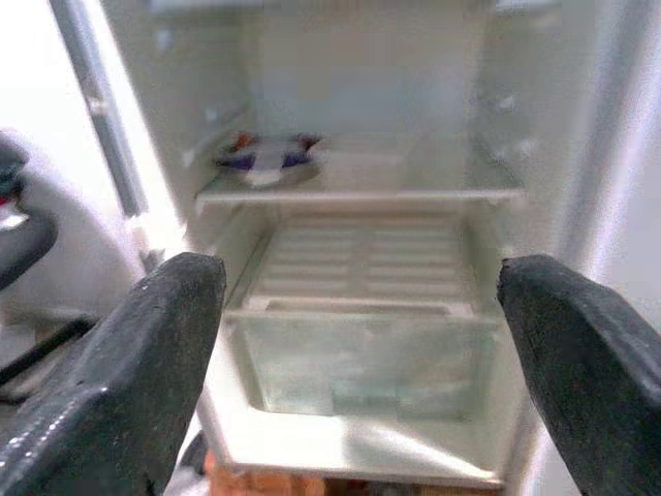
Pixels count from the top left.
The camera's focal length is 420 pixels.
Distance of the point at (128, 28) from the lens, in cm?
38.3 cm from the camera.
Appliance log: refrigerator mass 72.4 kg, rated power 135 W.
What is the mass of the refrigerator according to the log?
The log gives the refrigerator's mass as 72.4 kg.
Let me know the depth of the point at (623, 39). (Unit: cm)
Looks like 28.2 cm.
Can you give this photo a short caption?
A gripper reaches toward the inside of a nearly empty refrigerator.
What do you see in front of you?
I see the inside of an open, mostly empty fridge with a shelf holding a small colorful item, a clear drawer below it, and two dark gripper fingers in the foreground.
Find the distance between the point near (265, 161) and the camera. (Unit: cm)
Somewhere near 48.5 cm.
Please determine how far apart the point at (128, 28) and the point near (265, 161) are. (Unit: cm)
roughly 18.6 cm
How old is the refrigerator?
Can't tell from the photo.
